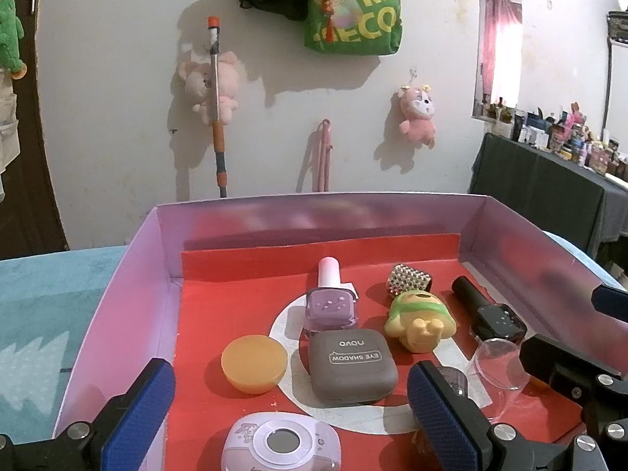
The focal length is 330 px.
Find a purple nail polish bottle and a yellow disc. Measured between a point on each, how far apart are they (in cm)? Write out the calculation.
Purple nail polish bottle: at (331, 306), depth ≈ 21.1 cm
Yellow disc: at (252, 360), depth ≈ 17.7 cm
Gap in the image plane ≈ 5.6 cm
Depth gap = 21.1 - 17.7 = 3.4 cm
Distance = √(gap in the image plane² + depth gap²) = √(5.6² + 3.4²) = 6.6 cm
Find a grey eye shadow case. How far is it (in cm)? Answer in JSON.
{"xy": [351, 363], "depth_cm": 17.1}
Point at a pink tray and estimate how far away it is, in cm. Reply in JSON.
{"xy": [133, 327], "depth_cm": 16.4}
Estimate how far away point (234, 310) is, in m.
0.234
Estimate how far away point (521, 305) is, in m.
0.238
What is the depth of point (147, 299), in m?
0.195
